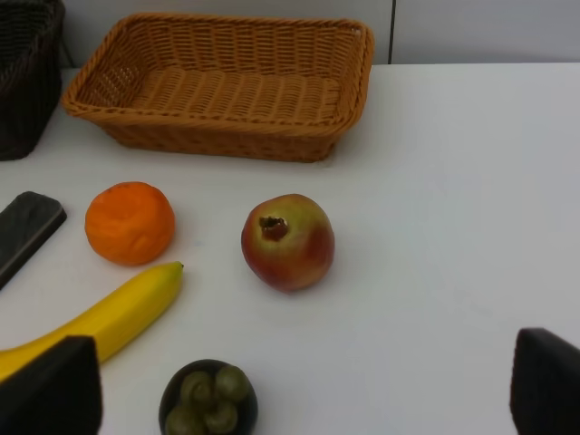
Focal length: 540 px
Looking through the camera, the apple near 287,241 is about 40 cm away.
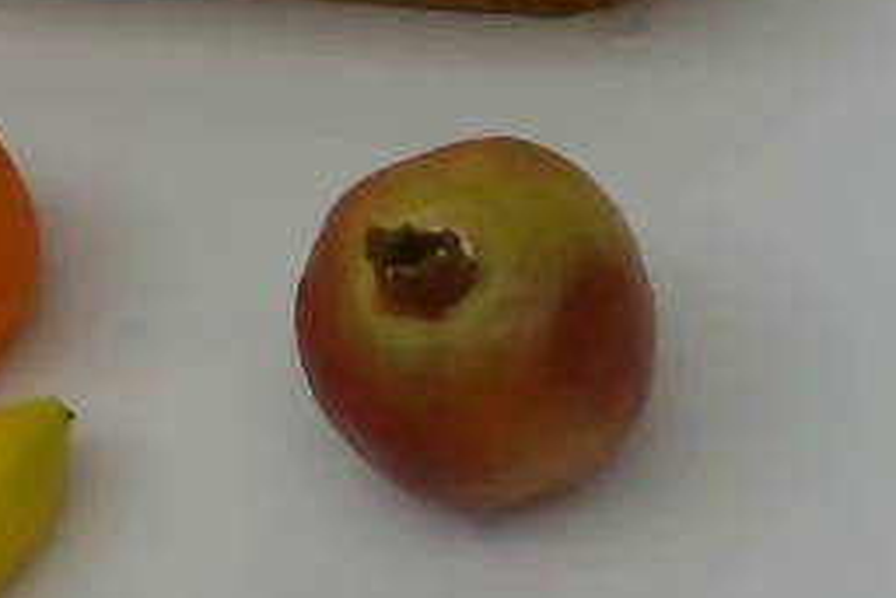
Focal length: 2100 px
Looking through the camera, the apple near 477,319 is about 40 cm away.
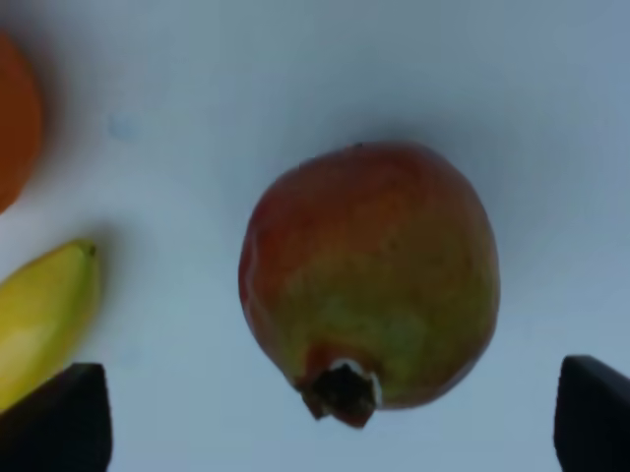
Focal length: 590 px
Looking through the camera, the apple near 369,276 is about 15 cm away.
